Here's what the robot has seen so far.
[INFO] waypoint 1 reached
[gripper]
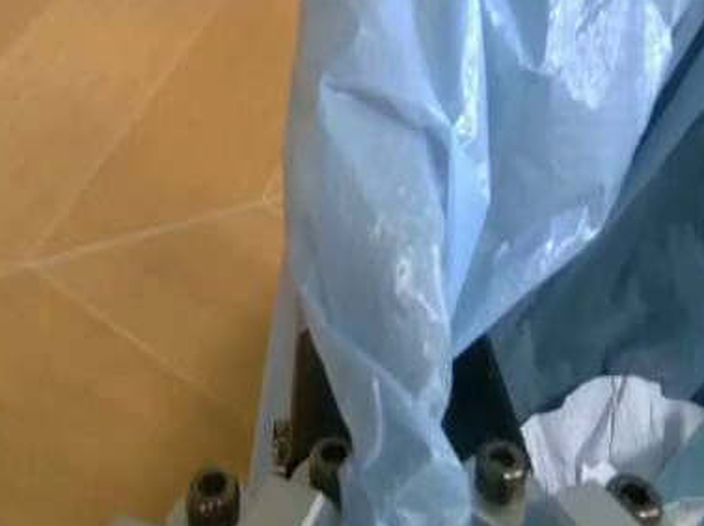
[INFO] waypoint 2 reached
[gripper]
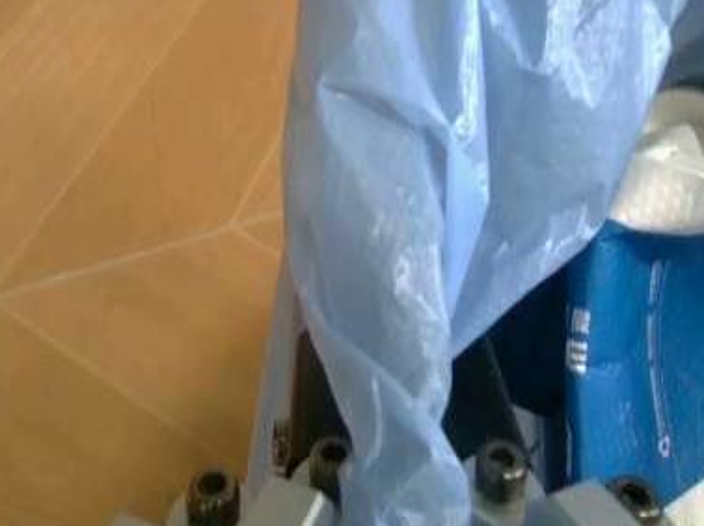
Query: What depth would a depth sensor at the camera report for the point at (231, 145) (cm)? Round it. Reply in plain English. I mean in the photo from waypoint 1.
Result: The camera is 57 cm from the point at (231, 145).
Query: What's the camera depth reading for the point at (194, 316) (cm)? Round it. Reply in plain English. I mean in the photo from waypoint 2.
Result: Close to 50 cm.
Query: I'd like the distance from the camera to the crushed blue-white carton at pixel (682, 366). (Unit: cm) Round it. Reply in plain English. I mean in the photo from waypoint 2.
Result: Estimated at 20 cm.
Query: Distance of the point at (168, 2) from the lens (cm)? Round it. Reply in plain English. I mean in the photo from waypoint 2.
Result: Somewhere near 65 cm.
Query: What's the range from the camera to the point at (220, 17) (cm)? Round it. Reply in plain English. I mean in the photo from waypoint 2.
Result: 64 cm from the camera.
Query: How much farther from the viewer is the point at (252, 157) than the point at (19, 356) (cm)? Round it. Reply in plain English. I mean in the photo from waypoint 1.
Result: Roughly 10 cm farther from the camera.
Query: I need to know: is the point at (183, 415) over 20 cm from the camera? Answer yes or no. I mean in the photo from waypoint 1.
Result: Yes
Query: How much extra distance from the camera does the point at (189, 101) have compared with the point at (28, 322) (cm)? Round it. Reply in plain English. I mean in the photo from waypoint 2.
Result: 12 cm behind.
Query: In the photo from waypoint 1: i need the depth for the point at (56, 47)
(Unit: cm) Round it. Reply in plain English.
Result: Maybe 60 cm.
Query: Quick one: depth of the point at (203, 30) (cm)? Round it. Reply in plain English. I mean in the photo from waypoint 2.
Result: About 63 cm from the camera.
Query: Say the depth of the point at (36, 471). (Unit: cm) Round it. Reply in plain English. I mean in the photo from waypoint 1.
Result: Looks like 43 cm.
